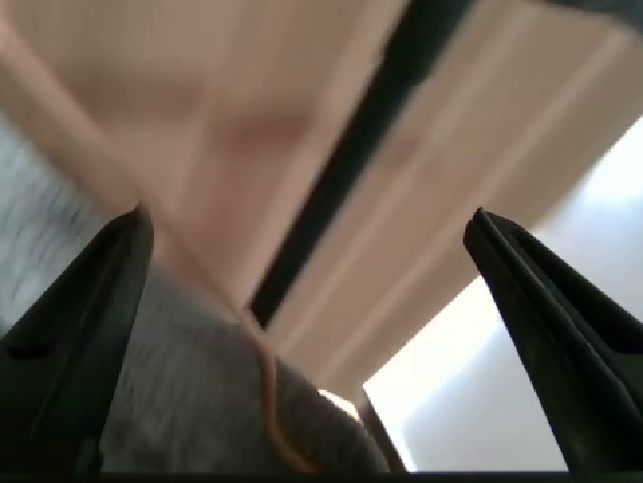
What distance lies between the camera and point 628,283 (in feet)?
2.645

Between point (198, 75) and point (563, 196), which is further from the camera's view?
point (563, 196)

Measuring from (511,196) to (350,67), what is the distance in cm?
52.9

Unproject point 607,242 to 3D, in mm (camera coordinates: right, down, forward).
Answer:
(509, 1, 832)

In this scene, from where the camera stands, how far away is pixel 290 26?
441 millimetres

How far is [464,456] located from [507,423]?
5.60 inches

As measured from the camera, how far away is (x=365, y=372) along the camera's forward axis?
1269 millimetres

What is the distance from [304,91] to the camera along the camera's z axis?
0.514m

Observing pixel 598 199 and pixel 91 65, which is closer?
pixel 91 65

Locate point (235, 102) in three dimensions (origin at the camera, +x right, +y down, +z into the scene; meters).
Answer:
(-0.097, -0.154, 0.480)

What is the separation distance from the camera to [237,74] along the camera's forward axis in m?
0.454

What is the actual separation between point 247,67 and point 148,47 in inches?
4.08

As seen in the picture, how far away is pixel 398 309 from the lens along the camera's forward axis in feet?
3.513

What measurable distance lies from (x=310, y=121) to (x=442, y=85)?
0.240 m

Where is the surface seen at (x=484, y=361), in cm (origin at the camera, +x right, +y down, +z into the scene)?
(36.1, 26.9, 101.7)

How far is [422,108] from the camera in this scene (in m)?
0.692

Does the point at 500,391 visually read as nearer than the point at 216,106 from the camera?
No

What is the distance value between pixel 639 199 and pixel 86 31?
0.871m

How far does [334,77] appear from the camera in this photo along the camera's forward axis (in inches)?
20.30

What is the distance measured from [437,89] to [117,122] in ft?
1.516

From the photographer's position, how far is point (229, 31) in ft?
1.362
